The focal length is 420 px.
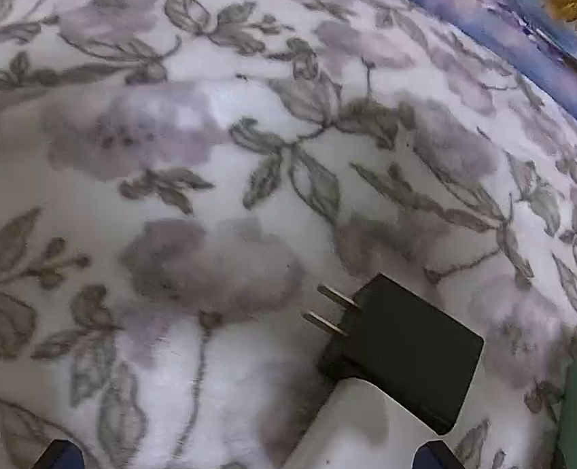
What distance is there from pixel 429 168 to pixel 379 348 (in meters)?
0.118

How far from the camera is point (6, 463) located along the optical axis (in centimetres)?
10.3

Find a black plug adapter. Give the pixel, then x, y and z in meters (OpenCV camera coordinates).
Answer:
[396,357], at (0.037, 0.040, 0.134)

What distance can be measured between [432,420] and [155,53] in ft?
0.690

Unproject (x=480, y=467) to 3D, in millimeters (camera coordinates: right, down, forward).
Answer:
(91, 99, 153)

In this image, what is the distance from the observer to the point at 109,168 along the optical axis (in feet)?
0.533

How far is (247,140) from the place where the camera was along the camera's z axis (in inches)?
7.35

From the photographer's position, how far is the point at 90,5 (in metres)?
0.208

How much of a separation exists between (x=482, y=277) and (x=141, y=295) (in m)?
0.156

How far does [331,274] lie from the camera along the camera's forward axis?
0.556 ft

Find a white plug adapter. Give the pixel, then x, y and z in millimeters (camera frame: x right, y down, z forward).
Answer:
(350, 465), at (21, 71, 115)

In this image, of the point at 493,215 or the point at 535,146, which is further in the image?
the point at 535,146

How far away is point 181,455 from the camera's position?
0.405ft

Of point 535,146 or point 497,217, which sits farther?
point 535,146

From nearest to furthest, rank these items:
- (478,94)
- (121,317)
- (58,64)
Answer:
(121,317) < (58,64) < (478,94)

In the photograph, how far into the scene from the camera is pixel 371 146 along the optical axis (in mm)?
207

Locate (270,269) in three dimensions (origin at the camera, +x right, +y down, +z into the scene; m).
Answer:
(-0.007, 0.014, 0.163)

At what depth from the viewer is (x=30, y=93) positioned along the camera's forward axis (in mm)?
169
